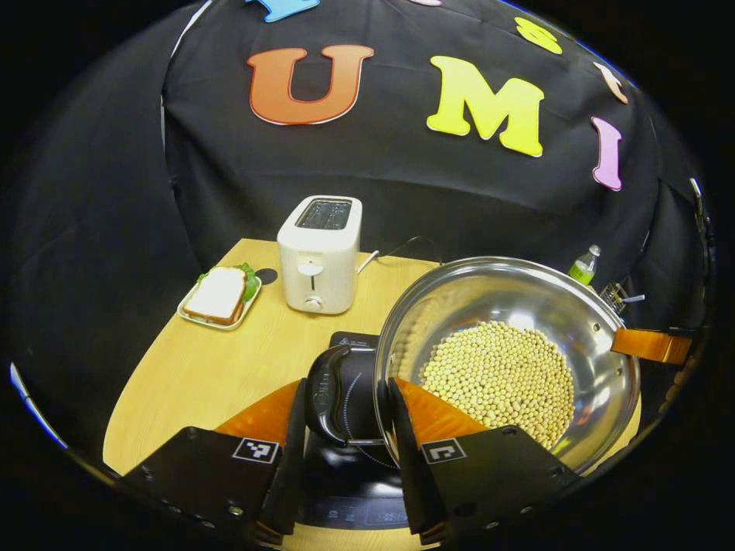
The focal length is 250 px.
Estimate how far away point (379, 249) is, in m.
0.677
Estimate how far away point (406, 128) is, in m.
0.475
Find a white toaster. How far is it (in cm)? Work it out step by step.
Position in the image: (319, 231)
Endpoints: (279, 251), (355, 256)
Size in pixels = √((355 − 279)² + (256 − 251)²) = 76 px
Physical size ≈ 10.9 cm
Depth = focal length × physical size / size in pixels = 250 × 10.9 / 76 = 35.9 cm
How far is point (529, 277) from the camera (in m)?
0.217
